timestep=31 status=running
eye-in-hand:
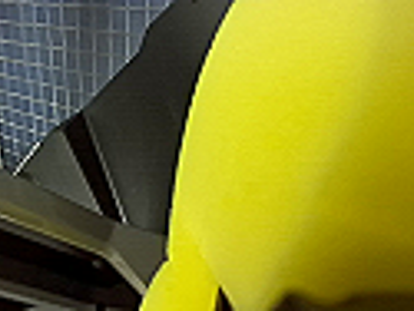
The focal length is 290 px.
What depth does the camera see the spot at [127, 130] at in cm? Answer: Roughly 42.3 centimetres.
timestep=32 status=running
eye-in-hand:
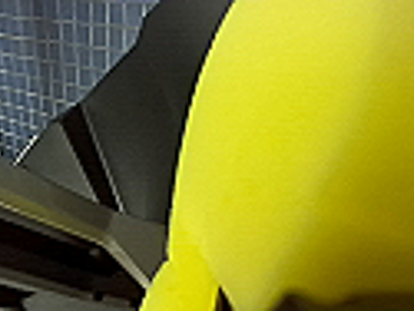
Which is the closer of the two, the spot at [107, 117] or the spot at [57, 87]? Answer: The spot at [107, 117].
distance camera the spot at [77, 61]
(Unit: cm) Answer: Roughly 75.7 centimetres.
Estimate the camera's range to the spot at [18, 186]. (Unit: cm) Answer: Roughly 21.5 centimetres.
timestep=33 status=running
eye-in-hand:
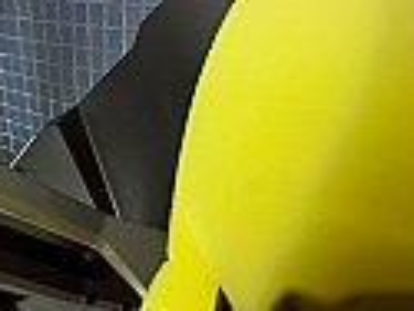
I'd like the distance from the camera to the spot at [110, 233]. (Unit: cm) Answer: Roughly 25.2 centimetres.
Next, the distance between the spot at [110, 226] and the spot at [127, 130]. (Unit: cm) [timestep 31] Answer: Roughly 19.9 centimetres.
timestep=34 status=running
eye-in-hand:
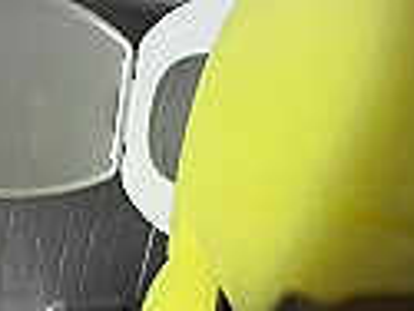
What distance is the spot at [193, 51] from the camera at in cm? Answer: Roughly 45.9 centimetres.
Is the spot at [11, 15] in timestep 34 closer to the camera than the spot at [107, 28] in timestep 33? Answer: Yes.
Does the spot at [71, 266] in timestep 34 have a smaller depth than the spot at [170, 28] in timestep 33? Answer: No.
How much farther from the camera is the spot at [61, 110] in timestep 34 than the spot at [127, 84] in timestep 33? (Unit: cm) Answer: 13.0 centimetres.
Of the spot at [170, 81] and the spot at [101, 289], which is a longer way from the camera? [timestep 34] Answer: The spot at [101, 289].
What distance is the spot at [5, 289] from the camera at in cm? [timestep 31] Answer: Roughly 19.6 centimetres.
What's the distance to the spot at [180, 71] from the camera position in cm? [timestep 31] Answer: Roughly 32.3 centimetres.
